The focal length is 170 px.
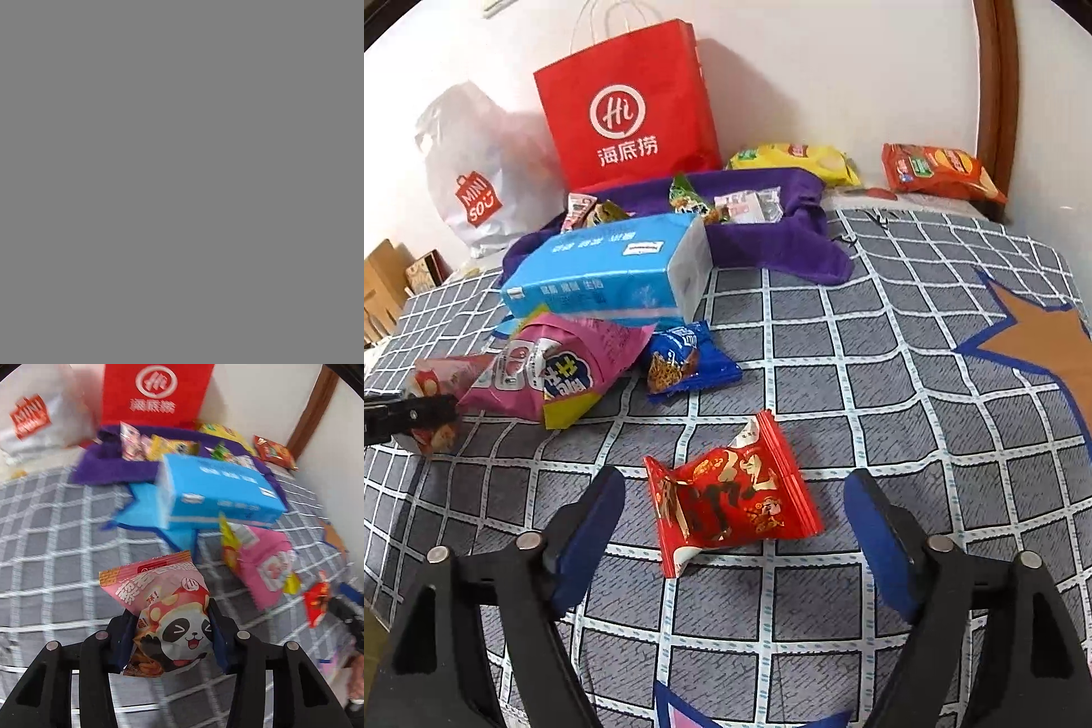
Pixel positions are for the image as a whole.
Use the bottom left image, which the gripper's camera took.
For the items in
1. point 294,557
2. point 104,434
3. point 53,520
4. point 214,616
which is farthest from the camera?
point 104,434

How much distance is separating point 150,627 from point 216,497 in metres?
0.133

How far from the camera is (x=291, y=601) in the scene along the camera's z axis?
6.66 inches

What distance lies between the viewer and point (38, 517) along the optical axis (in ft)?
0.525

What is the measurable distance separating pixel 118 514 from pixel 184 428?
306 millimetres

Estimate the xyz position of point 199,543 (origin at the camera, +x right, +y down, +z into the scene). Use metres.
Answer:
(0.019, -0.003, 0.194)

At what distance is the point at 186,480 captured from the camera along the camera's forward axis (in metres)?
0.166

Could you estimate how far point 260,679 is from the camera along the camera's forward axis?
0.147 feet

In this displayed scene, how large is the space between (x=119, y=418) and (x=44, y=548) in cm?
32.8

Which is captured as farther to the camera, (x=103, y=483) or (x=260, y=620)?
(x=103, y=483)

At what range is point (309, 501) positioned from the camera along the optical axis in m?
0.388

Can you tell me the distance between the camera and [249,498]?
7.10 inches

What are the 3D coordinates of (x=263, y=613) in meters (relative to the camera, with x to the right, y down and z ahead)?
(0.084, 0.067, 0.152)

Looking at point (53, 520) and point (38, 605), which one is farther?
point (53, 520)

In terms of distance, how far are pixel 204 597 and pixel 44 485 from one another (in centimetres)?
26.8

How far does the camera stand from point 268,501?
190 mm

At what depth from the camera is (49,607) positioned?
0.112m
